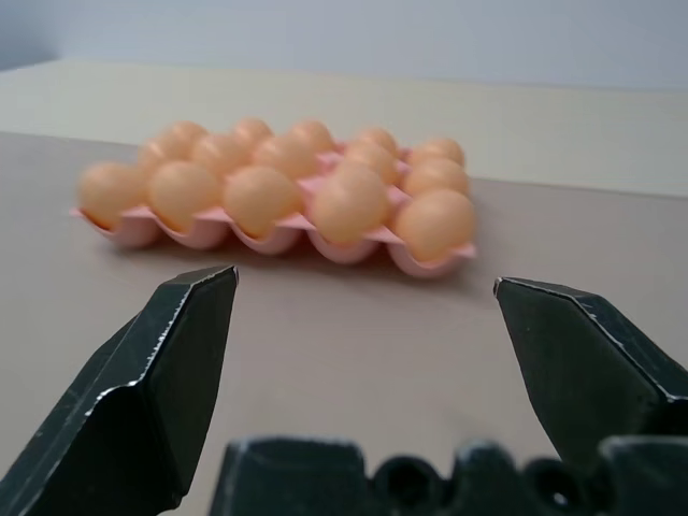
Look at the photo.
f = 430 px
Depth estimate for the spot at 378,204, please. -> About 22.1 cm
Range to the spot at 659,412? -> About 5.8 cm
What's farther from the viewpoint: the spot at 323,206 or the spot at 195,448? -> The spot at 323,206
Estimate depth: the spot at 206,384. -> About 7.8 cm
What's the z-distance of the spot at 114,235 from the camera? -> About 24.5 cm
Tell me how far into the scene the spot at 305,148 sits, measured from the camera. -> About 29.8 cm
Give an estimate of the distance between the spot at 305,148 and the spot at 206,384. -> About 24.2 cm
